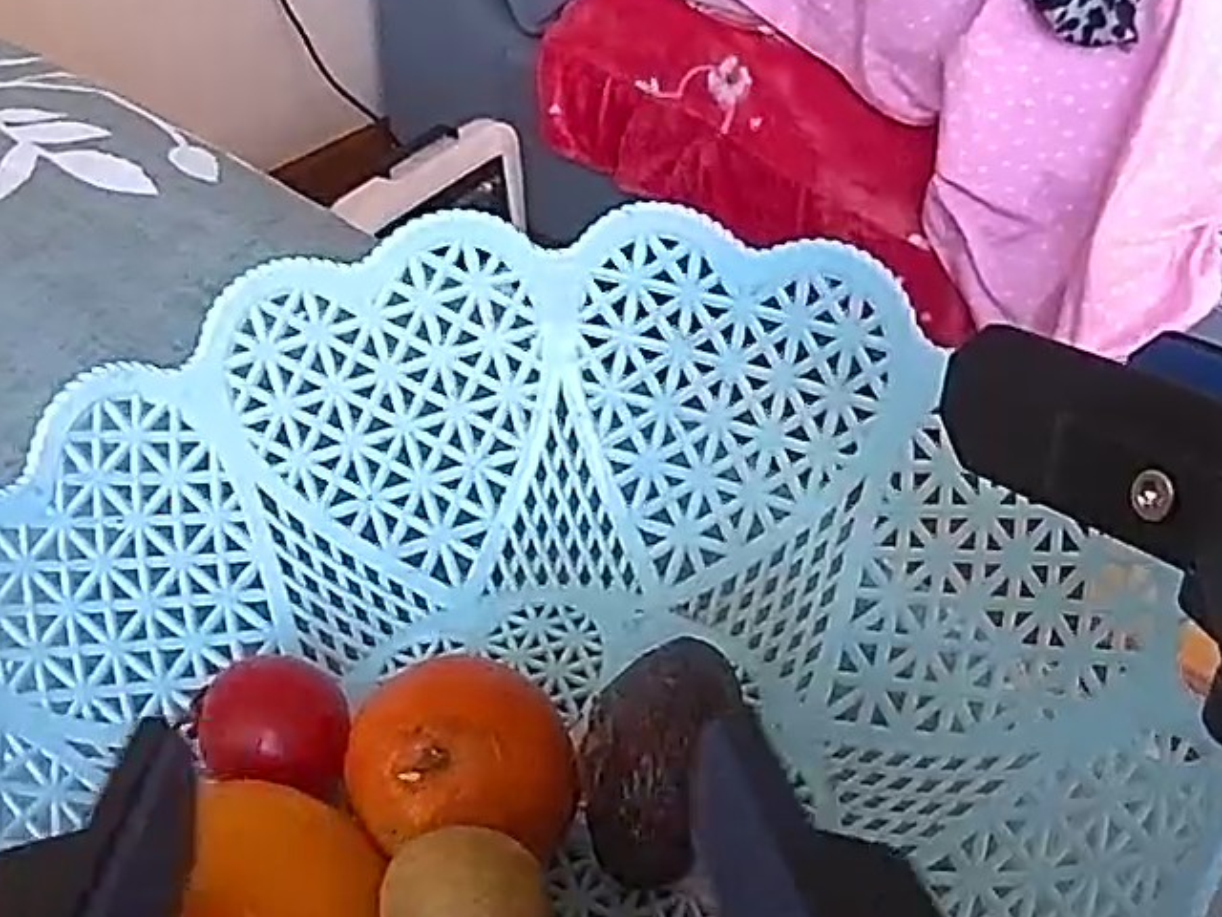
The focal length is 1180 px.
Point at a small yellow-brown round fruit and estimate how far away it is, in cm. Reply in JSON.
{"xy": [463, 891], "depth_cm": 15.8}
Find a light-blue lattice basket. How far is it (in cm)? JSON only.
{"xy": [548, 459], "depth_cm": 24.6}
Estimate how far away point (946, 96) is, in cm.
107.0
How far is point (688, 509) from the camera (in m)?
0.237
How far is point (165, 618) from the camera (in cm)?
22.7
